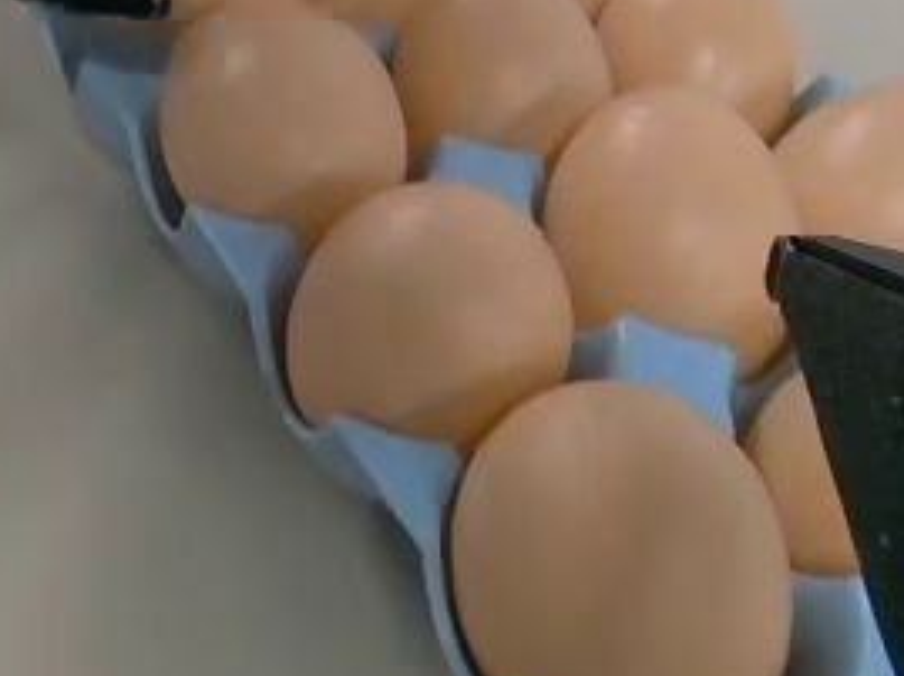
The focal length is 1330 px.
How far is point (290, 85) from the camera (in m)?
0.226
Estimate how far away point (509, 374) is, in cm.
19.7
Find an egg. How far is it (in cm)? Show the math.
Location: (620, 559)
Endpoints: (453, 507), (788, 619)
Size in pixels = √((788 − 453)² + (619 − 507)²) = 353 px
Real size ≈ 4.5 cm
Depth = focal length × real size / size in pixels = 1330 × 4.5 / 353 = 17.0 cm
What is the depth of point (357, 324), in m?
0.202
